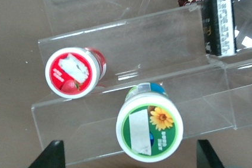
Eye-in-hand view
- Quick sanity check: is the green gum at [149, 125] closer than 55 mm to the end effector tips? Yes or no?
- Yes.
